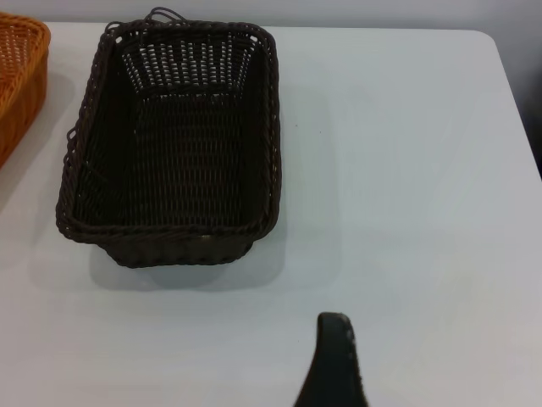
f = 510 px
| the black basket at (169, 144) width | 21.1 centimeters |
| the brown basket at (17, 76) camera range | 59.0 centimeters |
